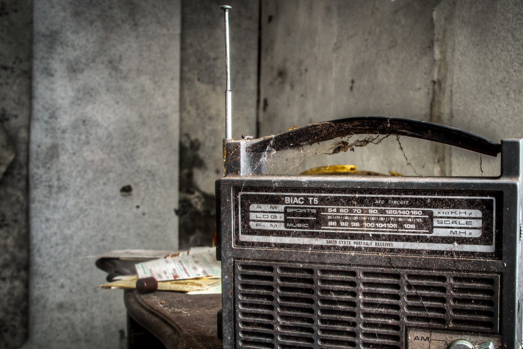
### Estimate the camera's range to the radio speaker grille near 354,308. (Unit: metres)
roughly 0.403 metres

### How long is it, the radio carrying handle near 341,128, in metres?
roughly 0.206 metres

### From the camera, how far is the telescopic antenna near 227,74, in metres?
roughly 0.440 metres

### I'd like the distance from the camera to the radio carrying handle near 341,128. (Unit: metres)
roughly 0.430 metres

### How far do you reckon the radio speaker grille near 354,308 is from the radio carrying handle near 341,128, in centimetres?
roughly 13.3 centimetres

